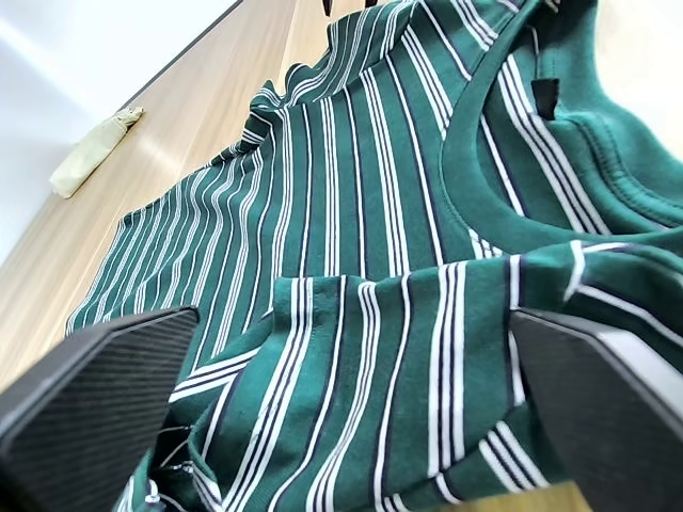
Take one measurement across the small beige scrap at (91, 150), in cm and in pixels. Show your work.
Actual size ~ 21.0 cm
Edge pixels: (55, 191), (130, 108)
Size in pixels = sqrt((130 - 55)**2 + (191 - 108)**2) = 112 px
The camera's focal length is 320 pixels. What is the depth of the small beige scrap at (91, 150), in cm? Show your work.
Distance from the camera = focal length * actual size / size in pixels = 320 * 21.0 / 112 = 60.0 cm
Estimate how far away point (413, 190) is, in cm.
16.6
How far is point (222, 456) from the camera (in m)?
0.127
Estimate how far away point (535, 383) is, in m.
0.075
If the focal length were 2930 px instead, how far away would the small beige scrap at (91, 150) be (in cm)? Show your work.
Distance from the camera = focal length * actual size / size in pixels = 2930 * 21.0 / 112 = 549.4 cm
